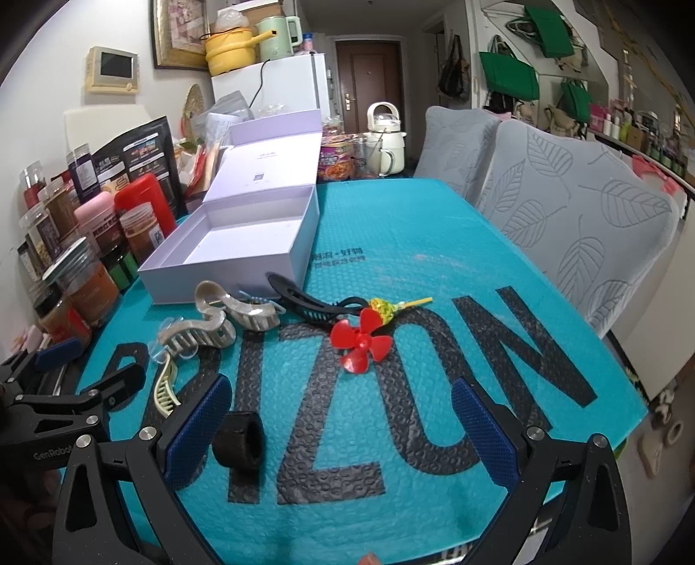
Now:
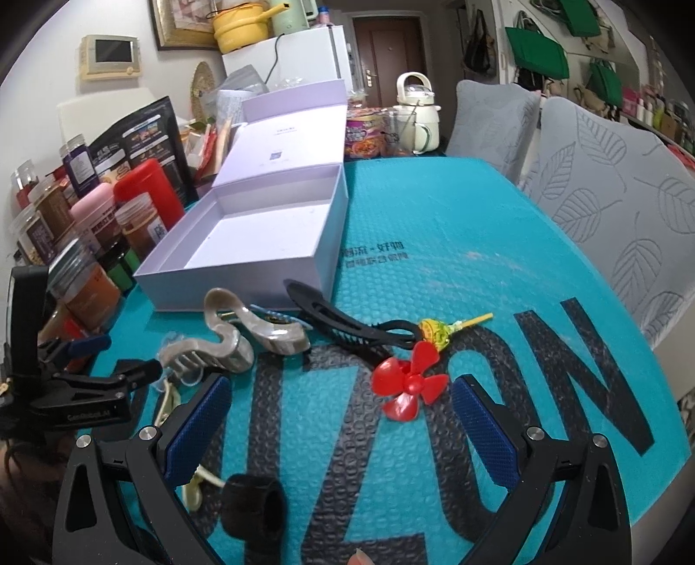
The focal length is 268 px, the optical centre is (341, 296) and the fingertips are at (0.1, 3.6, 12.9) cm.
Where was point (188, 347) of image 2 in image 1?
[183, 327]
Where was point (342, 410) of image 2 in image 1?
[310, 367]
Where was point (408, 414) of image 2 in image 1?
[361, 367]
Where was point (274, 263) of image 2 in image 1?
[257, 259]
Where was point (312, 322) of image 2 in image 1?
[286, 305]
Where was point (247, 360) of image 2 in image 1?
[231, 336]
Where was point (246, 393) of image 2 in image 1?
[233, 360]
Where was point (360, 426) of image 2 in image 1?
[323, 378]
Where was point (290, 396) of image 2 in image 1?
[269, 359]
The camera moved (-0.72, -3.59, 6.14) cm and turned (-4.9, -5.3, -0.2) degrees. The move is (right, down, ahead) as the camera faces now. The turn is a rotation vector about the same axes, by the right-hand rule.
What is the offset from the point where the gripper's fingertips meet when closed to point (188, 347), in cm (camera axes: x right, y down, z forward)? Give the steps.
In image 1: (183, 327)
Lens distortion: too large to triangulate
Depth ≈ 18.3 cm
Right of the camera ≈ -12.0 cm
Down from the camera ≈ 4.0 cm
Offset = (right, down, depth) - fingertips = (-12.0, 4.0, 18.3) - (0.1, 3.6, 12.9) = (-12.1, 0.4, 5.4) cm
Would the fingertips close on that exact spot? no
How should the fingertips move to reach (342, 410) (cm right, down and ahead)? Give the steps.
In image 1: (310, 367)
Lens distortion: too large to triangulate
Depth ≈ 17.1 cm
Right of the camera ≈ 0.1 cm
Down from the camera ≈ 7.8 cm
Offset = (right, down, depth) - fingertips = (0.1, 7.8, 17.1) - (0.1, 3.6, 12.9) = (0.0, 4.2, 4.2) cm
Would the fingertips close on that exact spot? no
